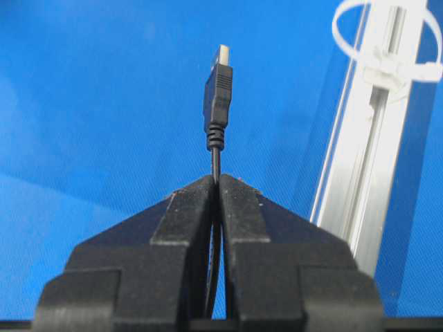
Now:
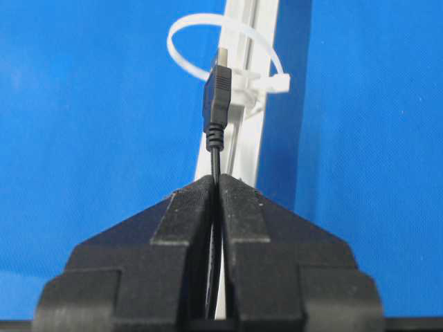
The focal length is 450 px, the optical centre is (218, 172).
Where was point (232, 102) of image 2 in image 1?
[376, 85]
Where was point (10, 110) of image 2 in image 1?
[140, 62]
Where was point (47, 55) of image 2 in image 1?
[179, 12]
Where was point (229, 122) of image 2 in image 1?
[370, 105]
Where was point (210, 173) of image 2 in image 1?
[349, 153]
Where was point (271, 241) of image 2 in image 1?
on the gripper
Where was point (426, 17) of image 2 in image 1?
out of view
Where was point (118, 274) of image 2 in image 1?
on the gripper
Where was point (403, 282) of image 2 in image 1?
out of view
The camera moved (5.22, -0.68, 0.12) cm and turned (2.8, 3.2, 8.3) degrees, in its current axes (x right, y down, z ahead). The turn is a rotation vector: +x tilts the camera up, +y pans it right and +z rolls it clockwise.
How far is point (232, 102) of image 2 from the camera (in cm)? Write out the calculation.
Match in image 1: (376, 85)
Lens distortion: small
Without the rotation = (376, 85) rotated by (-2.8, -3.2, -8.3) degrees = (335, 89)
Disparity in x = 335 − 232 = 103 px
Pixels from centre = 335 − 218 = 117 px
Depth = (focal length × move right − pixels from centre × move ahead) ÷ disparity = (450 × 5.22 − 117 × 0.12) ÷ 103 = (2349 − 14.04) ÷ 103 = 2334.96 ÷ 103 = 22.7 cm
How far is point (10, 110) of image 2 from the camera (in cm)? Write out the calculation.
Match in image 1: (140, 62)
Lens distortion: small
Without the rotation = (140, 62) rotated by (-2.8, -3.2, -8.3) degrees = (101, 98)
Disparity in x = 101 − 10 = 91 px
Pixels from centre = 101 − 218 = -117 px
Depth = (focal length × move right − pixels from centre × move ahead) ÷ disparity = (450 × 5.22 − (-117) × 0.12) ÷ 91 = (2349 − (-14.04)) ÷ 91 = 2363.04 ÷ 91 = 26.0 cm
